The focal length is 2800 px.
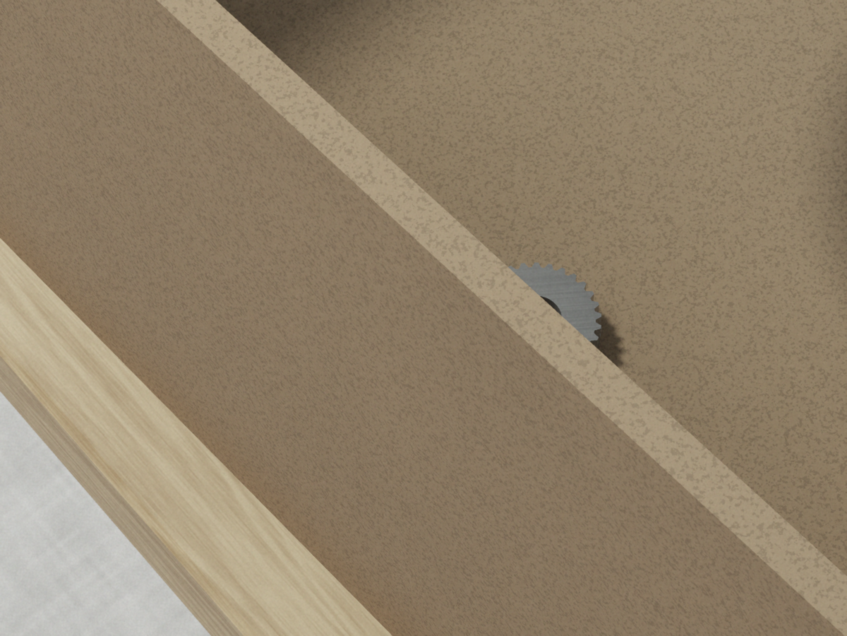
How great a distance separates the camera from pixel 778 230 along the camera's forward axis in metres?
0.656

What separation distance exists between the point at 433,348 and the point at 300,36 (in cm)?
22.3

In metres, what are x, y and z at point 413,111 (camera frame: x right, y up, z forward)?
(-0.002, 0.050, 0.676)

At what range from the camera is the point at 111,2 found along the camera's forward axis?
1.648ft

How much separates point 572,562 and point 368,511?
84 mm

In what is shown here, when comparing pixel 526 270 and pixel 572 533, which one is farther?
pixel 526 270

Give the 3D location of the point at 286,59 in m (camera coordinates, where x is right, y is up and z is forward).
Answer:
(-0.034, 0.063, 0.685)

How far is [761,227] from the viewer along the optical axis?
65.7 centimetres

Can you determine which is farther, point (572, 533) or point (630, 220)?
point (630, 220)

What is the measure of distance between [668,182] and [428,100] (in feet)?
0.204

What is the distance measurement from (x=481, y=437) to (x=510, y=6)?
226 millimetres

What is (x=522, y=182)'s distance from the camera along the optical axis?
665mm

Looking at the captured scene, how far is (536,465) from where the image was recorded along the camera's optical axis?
1.562ft

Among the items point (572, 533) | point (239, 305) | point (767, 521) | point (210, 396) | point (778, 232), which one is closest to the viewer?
point (767, 521)

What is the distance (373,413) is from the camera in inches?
20.74

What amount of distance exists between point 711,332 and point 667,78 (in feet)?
0.238

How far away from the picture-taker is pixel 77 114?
558 millimetres

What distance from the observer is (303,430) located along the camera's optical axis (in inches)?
22.33

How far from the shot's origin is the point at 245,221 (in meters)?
0.517

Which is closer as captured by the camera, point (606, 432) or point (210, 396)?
point (606, 432)

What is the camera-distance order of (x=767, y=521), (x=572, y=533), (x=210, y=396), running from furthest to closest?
(x=210, y=396) → (x=572, y=533) → (x=767, y=521)

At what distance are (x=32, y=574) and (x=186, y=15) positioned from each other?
921 millimetres

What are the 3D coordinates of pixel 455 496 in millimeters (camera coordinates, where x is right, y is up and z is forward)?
(6, -33, 519)
